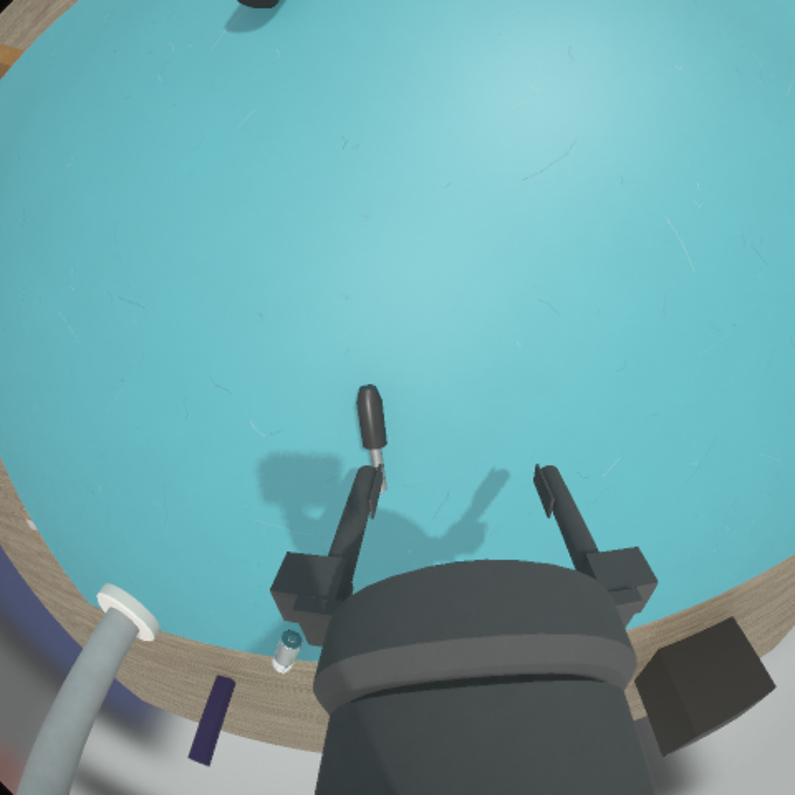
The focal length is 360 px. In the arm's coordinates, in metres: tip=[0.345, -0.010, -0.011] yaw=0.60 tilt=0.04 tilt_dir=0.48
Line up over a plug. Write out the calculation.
Plug: at (373, 424)
Where the gripper would land: (453, 437)
Gap right in the image ~ -0.041 m
Gap up in the image ~ 0.015 m
Image right, in the arm's axes = (cos(yaw), sin(yaw)) = (cos(0.60), sin(0.60)) = (0.825, 0.565)
Image up, in the arm's axes = (-sin(yaw), cos(yaw)) = (-0.565, 0.825)
Move = gap right * image right + gap up * image up = -0.041 * (0.825, 0.565) + 0.015 * (-0.565, 0.825) = (-0.042, -0.011) m
Target = tip + move = (0.345, -0.010) + (-0.042, -0.011) = (0.303, -0.021) m
Distance to move = sqrt((-0.042)**2 + (-0.011)**2) = 0.043 m
Lined up before moving (within 0.02 m)? 0.043 >= 0.02, so no
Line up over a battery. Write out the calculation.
Battery: at (287, 650)
Where the gripper would land: (453, 437)
Gap right in the image ~ -0.140 m
Gap up in the image ~ -0.207 m
Image right, in the arm's axes = (cos(yaw), sin(yaw)) = (cos(0.60), sin(0.60)) = (0.825, 0.565)
Image up, in the arm's axes = (-sin(yaw), cos(yaw)) = (-0.565, 0.825)
Move = gap right * image right + gap up * image up = -0.140 * (0.825, 0.565) + (-0.207) * (-0.565, 0.825) = (0.001, -0.250) m
Target = tip + move = (0.345, -0.010) + (0.001, -0.250) = (0.346, -0.260) m
Distance to move = sqrt(0.001**2 + (-0.250)**2) = 0.250 m
Lined up before moving (within 0.02 m)? 0.250 >= 0.02, so no
